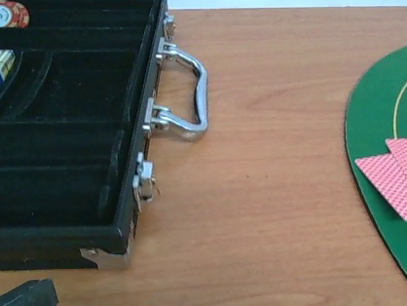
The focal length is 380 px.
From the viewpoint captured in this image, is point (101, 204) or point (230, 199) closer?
point (101, 204)

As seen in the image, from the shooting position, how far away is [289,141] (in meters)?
0.271

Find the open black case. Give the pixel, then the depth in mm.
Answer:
(48, 129), 242 mm

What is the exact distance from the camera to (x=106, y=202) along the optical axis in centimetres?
18.1

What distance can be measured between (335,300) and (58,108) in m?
0.225

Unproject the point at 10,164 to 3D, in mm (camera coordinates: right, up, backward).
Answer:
(-113, -7, -229)

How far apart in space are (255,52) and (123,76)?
0.442 ft

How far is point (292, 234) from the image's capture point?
0.685 ft

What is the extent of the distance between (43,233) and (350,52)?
1.085ft

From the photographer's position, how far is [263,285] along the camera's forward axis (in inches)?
7.27

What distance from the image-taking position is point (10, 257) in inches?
7.20

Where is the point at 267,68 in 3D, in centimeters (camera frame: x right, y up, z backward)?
(5.9, 7.7, -35.1)

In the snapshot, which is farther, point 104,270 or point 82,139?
point 82,139

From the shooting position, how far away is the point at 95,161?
22.5cm

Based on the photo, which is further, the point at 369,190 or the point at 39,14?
the point at 39,14

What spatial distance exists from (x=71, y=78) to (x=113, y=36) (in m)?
0.060

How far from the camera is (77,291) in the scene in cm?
18.5

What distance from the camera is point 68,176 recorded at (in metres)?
0.213
